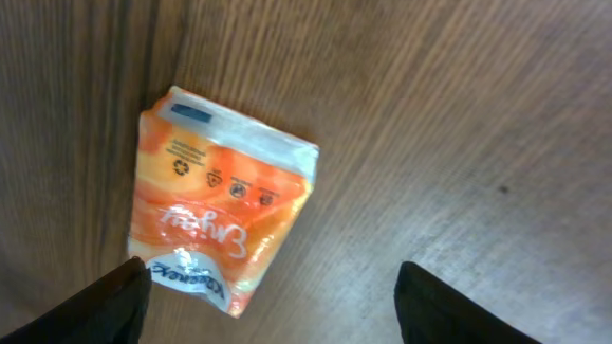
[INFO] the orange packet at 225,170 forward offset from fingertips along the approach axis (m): 0.021
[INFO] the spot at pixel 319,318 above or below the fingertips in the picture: below
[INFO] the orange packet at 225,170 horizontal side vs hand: left
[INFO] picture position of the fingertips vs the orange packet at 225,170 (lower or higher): lower
